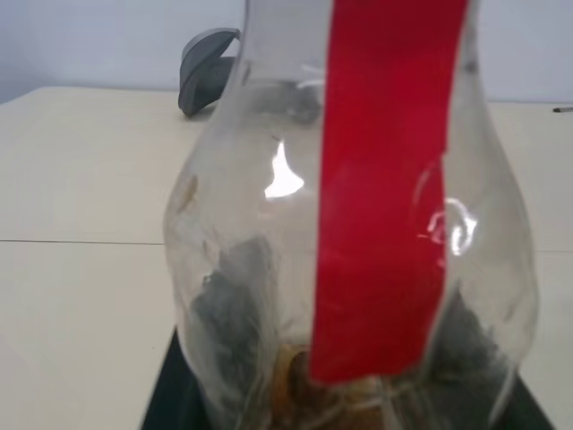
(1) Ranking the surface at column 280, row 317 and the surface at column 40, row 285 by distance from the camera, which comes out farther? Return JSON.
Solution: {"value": "surface at column 40, row 285"}
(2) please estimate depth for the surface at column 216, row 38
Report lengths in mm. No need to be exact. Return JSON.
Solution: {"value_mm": 401}
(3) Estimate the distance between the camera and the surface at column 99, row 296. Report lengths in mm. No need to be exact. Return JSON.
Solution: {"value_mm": 177}
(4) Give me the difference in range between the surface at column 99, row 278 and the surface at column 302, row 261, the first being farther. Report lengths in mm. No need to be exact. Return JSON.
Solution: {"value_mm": 28}
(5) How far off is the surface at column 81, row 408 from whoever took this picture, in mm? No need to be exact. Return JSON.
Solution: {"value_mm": 127}
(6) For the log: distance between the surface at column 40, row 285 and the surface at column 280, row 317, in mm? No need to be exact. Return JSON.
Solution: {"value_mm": 143}
